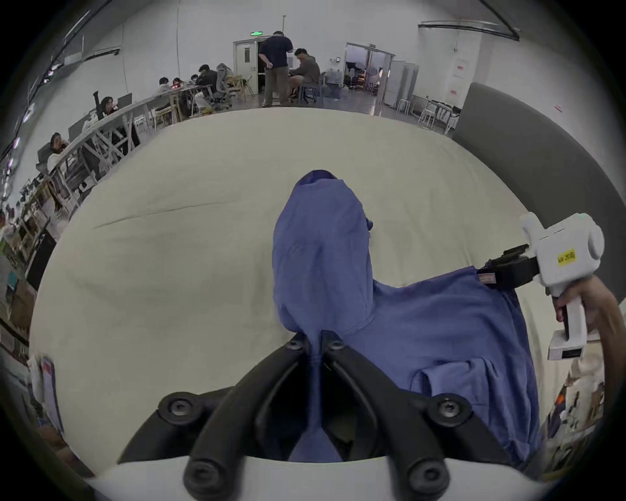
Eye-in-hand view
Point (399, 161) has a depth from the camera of 45.8 cm.
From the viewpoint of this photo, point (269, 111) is 75.5 cm away.
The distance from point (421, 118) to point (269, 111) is 587.5 cm.
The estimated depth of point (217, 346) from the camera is 15.9 cm.
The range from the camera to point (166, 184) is 32.8 cm.
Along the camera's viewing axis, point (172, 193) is 30.7 cm out.
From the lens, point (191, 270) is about 20.8 cm away.
